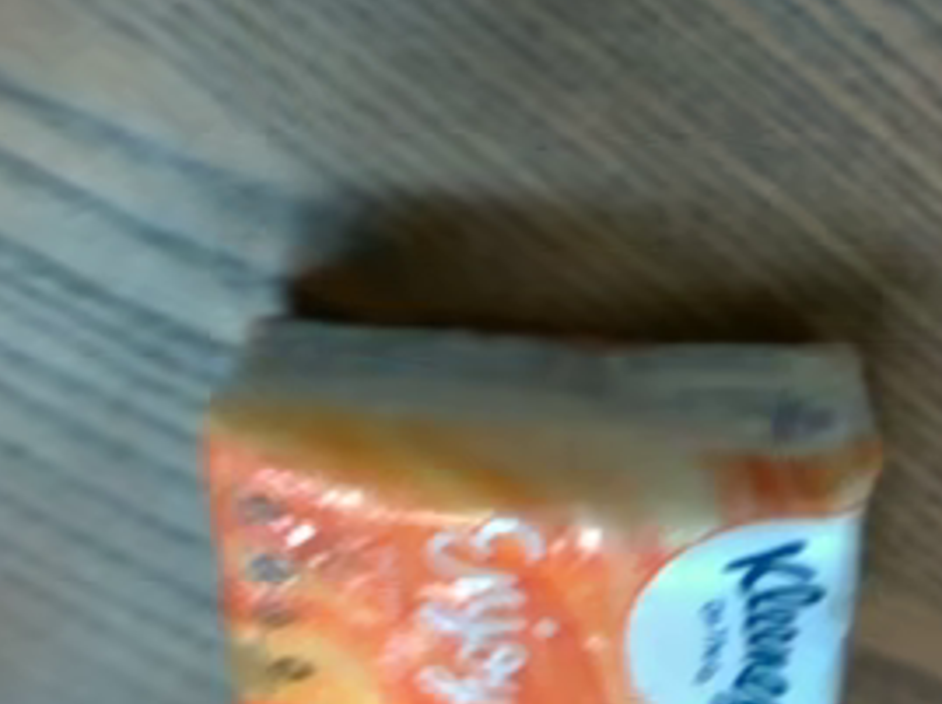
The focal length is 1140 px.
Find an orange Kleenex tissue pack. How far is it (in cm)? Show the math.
Location: (544, 558)
Edges: (217, 529), (860, 562)
Span in the image = sqrt((860 - 217)^2 + (562 - 529)^2) = 644 px
Real span: about 6.9 cm
Distance from the camera = focal length * real span / span in the image = 1140 * 6.9 / 644 = 12.2 cm
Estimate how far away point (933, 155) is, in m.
0.132
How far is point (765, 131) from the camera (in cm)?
13.4
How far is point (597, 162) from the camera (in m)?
0.138
